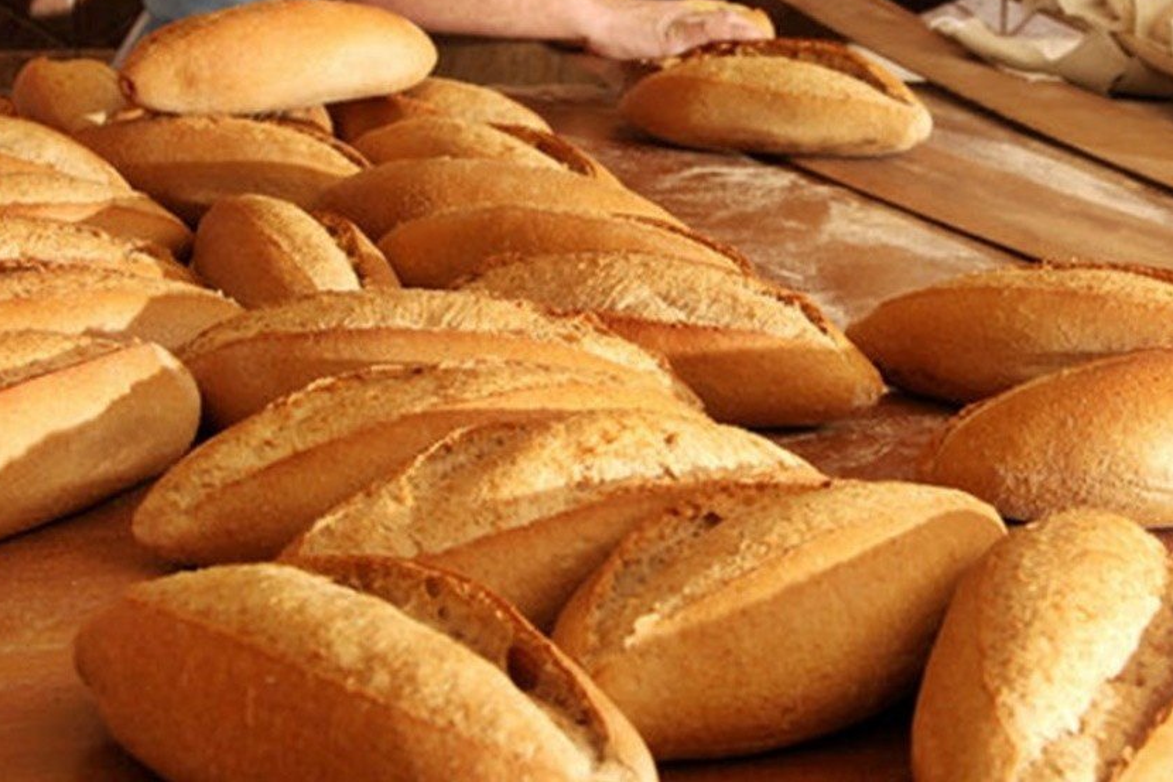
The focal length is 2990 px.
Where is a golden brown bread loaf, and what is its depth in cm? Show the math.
Location: (351, 448)
Opposite edges: (133, 519), (649, 383)
Size in pixels = √((649 - 133)² + (519 - 383)²) = 534 px
Actual size ≈ 25.0 cm
Distance = focal length × actual size / size in pixels = 2990 × 25.0 / 534 = 140.0 cm
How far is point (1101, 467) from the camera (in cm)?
143.5
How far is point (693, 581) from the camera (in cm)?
130.6
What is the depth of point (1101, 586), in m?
1.311
